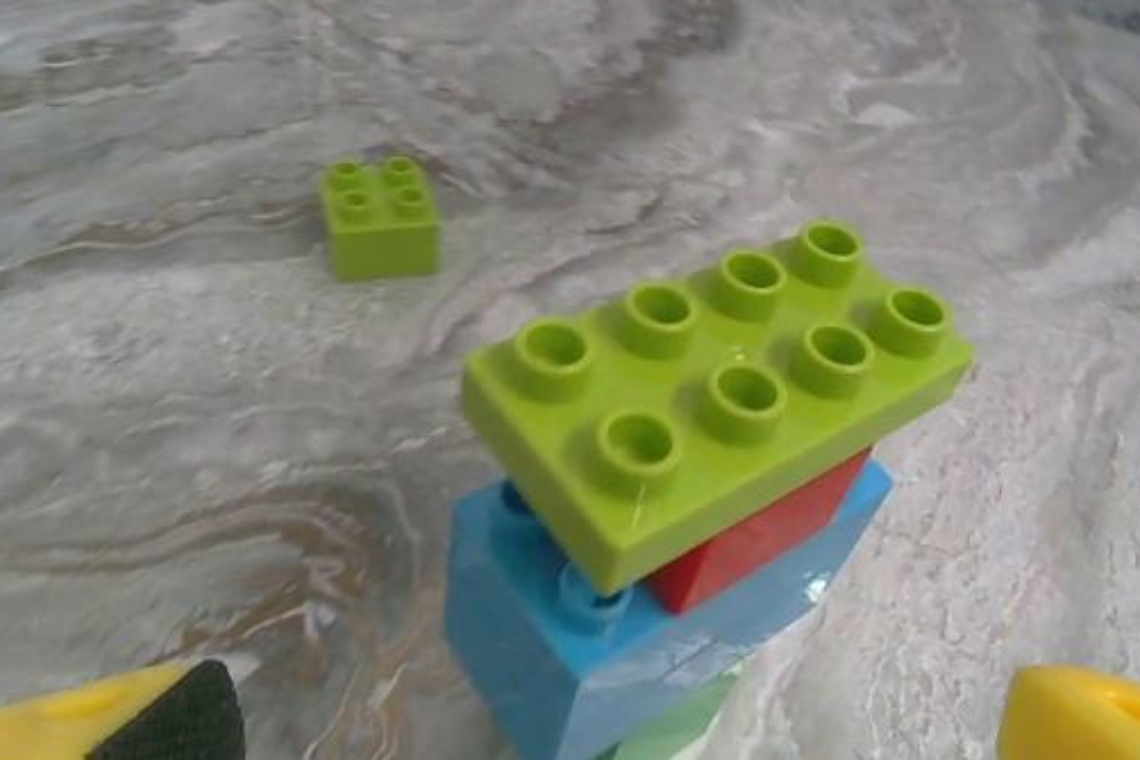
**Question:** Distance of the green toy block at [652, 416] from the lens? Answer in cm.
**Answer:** Looks like 9.7 centimetres.

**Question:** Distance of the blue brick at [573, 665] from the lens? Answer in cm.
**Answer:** Looks like 11.2 centimetres.

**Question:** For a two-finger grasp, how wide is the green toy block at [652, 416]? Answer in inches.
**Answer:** Around 1.2 inches, I'd say.

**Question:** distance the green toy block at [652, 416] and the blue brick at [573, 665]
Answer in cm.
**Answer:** approx 3.7 centimetres

